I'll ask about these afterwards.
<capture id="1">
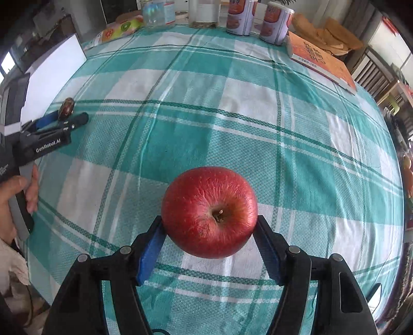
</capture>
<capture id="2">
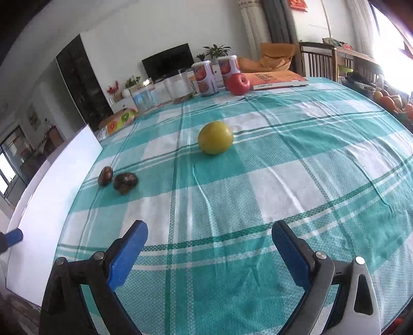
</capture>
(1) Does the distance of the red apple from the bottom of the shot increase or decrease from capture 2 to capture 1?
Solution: Decrease
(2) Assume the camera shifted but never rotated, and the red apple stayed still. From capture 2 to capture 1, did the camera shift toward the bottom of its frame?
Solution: No
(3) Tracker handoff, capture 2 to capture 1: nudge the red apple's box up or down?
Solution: Down
